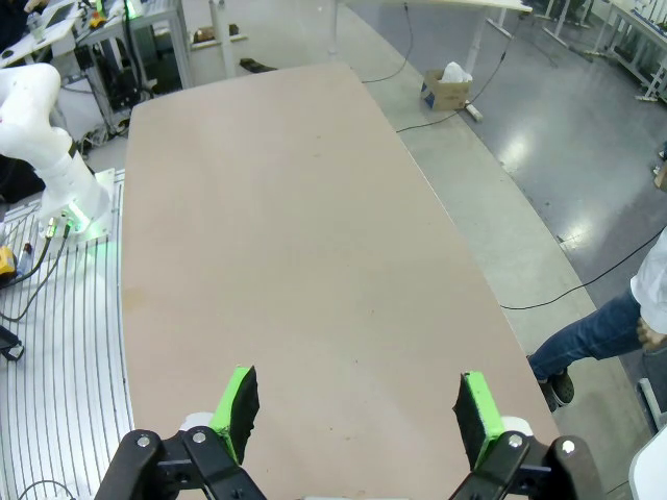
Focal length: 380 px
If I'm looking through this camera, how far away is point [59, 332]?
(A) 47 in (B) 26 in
B
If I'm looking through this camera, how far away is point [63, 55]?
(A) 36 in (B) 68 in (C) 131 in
B
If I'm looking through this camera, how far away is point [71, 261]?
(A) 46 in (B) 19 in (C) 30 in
C
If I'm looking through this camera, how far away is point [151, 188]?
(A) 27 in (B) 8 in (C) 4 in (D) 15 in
A
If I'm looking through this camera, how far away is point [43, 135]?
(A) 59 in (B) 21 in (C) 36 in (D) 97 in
B
